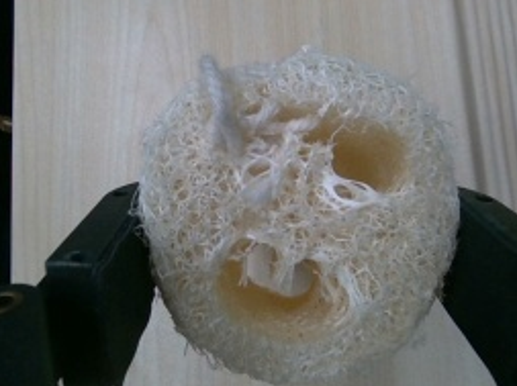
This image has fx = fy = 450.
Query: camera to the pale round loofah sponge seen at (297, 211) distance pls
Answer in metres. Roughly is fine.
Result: around 0.08 metres
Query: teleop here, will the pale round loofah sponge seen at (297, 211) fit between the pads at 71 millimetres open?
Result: yes
